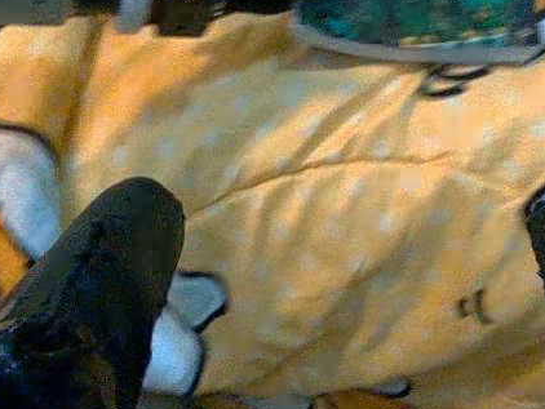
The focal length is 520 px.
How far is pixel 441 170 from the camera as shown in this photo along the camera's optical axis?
0.899 feet

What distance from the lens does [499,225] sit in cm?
27.2

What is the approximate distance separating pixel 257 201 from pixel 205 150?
42 mm

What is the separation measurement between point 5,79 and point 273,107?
158mm

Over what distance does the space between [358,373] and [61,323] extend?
0.329 meters

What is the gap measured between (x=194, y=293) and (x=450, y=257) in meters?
0.156

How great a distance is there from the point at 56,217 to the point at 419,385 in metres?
0.292

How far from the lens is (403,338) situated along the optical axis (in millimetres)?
330

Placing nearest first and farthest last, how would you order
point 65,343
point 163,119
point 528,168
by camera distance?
point 65,343
point 528,168
point 163,119

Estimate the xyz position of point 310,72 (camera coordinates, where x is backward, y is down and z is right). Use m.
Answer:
(-0.297, -0.076, 0.022)

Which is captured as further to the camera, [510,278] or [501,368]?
[501,368]

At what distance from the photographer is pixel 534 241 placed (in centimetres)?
10.0

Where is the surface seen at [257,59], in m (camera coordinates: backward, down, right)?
(-0.309, -0.086, -0.009)

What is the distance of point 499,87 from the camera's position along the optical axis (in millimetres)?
268

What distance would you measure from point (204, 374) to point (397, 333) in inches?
5.15

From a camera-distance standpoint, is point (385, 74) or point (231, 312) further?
point (231, 312)

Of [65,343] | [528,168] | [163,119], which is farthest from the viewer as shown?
[163,119]

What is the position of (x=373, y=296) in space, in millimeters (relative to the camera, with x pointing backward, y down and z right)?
(-312, 54, 60)

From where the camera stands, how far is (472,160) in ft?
0.884

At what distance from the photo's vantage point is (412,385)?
421 mm

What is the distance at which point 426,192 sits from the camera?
10.91 inches

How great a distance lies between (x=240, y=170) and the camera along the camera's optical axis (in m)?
0.301

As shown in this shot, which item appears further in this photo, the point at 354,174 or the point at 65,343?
the point at 354,174
